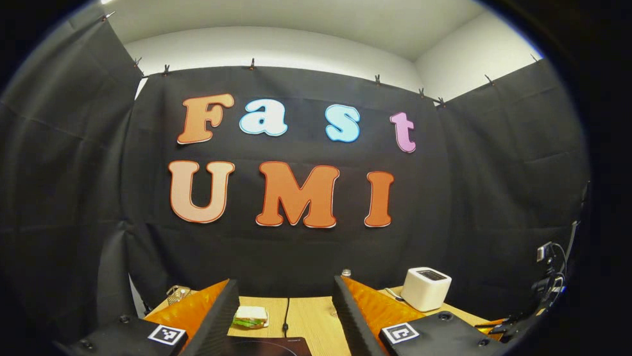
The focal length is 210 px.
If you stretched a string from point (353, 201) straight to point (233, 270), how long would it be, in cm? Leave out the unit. 65.5
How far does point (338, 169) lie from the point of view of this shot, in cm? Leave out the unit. 92.3
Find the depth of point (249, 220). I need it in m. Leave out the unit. 0.825
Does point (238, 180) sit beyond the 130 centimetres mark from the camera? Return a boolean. false
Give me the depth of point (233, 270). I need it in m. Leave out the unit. 0.788
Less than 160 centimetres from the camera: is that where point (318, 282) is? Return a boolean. true
